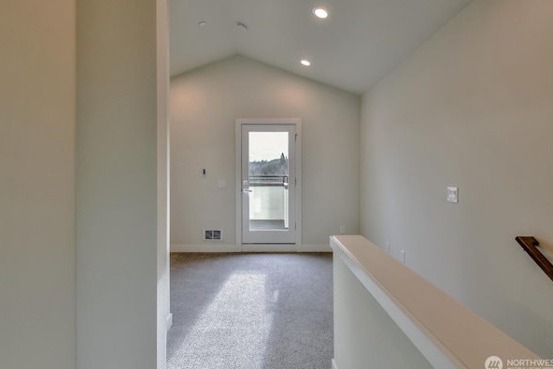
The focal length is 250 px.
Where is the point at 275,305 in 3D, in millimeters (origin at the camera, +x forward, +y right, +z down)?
(2402, -15, 1136)

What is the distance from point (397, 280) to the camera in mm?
847

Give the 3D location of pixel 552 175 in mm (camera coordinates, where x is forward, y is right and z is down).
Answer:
(1243, 1336, -47)

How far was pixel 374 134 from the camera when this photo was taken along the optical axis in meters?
3.49

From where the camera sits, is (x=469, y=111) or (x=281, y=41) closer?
(x=469, y=111)

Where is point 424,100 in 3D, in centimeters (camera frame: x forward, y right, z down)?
(233, 137, -78)

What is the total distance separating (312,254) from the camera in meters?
3.88

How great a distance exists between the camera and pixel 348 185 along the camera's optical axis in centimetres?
400

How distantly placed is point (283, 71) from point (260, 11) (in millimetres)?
1342

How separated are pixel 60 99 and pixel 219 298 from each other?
85.1 inches

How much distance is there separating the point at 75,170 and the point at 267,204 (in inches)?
123

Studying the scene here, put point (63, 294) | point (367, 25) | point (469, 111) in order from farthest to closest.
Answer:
point (367, 25), point (469, 111), point (63, 294)

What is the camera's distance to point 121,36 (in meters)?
1.01

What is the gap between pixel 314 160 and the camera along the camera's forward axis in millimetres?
3975

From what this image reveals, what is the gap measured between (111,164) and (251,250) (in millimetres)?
3183

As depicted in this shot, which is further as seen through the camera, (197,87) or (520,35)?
(197,87)

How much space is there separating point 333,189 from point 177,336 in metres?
2.87

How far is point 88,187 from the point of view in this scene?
1.02 m

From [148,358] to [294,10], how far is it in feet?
9.26

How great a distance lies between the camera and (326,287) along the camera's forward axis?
110 inches

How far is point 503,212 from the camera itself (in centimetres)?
151

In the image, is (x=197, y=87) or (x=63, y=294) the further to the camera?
(x=197, y=87)

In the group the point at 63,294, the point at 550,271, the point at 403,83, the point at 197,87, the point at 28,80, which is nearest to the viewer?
the point at 28,80
